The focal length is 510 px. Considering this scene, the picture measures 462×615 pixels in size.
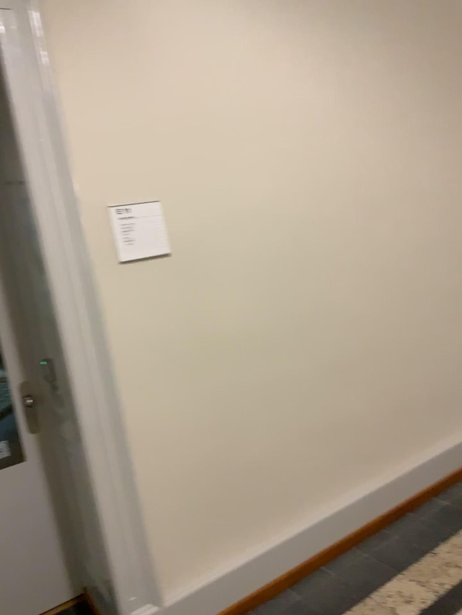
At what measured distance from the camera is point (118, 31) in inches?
74.9

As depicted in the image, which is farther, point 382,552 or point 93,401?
point 382,552

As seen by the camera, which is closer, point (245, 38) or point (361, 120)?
point (245, 38)

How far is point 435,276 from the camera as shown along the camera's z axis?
2836 millimetres

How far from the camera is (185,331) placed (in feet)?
6.72

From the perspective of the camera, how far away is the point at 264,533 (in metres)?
2.24

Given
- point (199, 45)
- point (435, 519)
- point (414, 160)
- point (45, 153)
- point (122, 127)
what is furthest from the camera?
point (414, 160)

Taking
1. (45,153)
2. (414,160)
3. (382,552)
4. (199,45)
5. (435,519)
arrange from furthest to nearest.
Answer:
(414,160)
(435,519)
(382,552)
(199,45)
(45,153)

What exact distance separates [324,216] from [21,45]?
1427mm

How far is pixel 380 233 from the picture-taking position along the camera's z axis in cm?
261

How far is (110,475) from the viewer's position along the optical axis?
1887 mm

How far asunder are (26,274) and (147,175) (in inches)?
29.9

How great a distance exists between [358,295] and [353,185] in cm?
55

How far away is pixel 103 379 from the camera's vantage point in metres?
1.83

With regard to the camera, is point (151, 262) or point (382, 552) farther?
point (382, 552)

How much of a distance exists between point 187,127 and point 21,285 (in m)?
1.03

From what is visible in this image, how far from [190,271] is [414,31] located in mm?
1902

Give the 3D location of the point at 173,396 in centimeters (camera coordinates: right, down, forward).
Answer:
(-22, 38, 201)

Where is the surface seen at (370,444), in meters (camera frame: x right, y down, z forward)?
(0.71, 0.72, 2.57)

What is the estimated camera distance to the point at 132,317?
6.35ft

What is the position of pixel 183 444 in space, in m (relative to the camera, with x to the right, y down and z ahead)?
(-0.19, 0.57, 2.03)

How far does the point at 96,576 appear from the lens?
237cm

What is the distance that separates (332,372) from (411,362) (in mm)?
560
